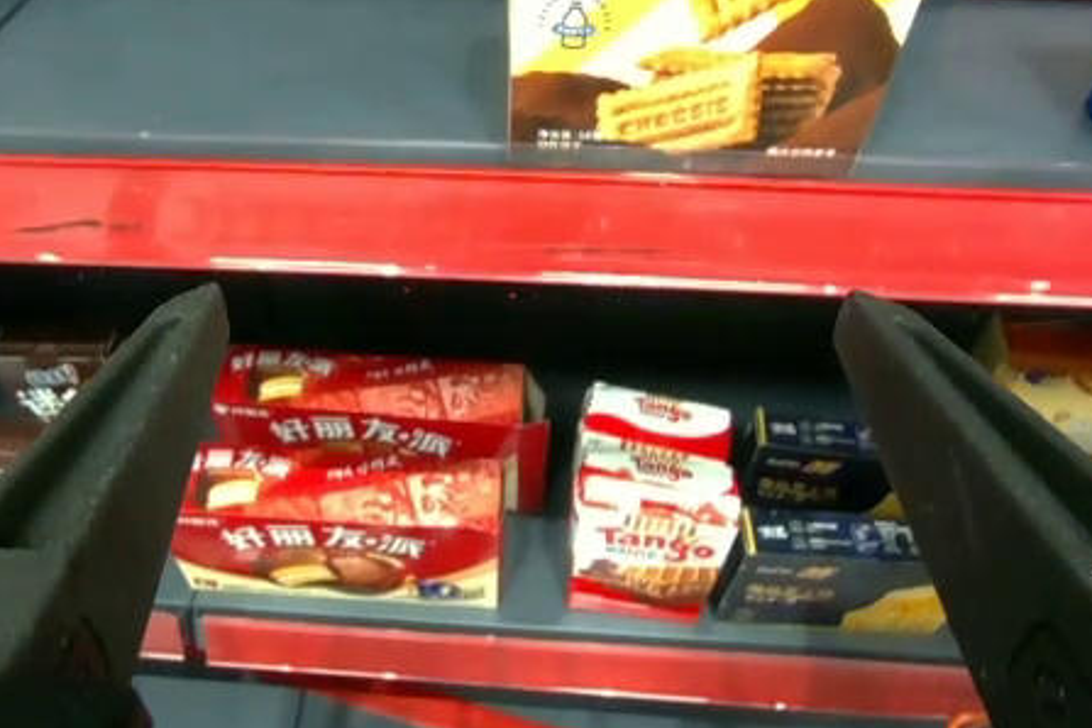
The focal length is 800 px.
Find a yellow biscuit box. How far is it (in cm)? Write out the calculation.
Pixel: (714, 8)
Endpoints: (511, 31), (907, 31)
Size in the image = 907 - 511 = 396 px
True size ≈ 11.7 cm
Depth = focal length × true size / size in the image = 800 × 11.7 / 396 = 23.6 cm
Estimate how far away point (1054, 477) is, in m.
0.09
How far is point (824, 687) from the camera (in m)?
0.57
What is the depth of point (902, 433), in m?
0.10
